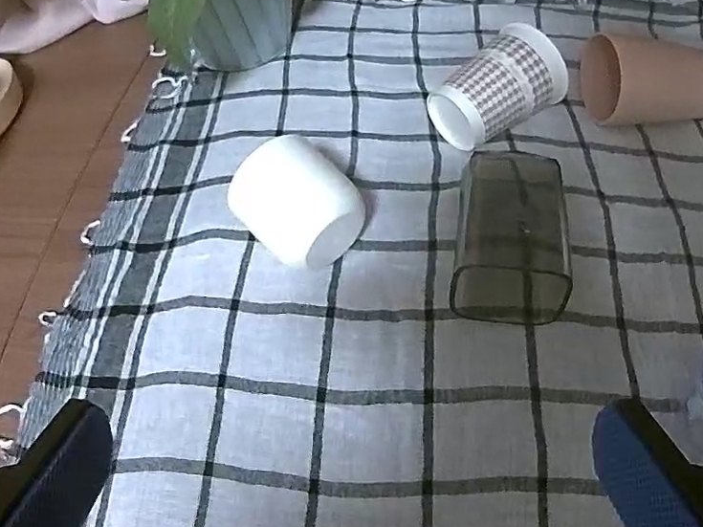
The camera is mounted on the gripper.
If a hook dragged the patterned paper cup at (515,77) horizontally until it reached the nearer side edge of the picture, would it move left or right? right
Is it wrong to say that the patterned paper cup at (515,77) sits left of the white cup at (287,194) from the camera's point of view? yes
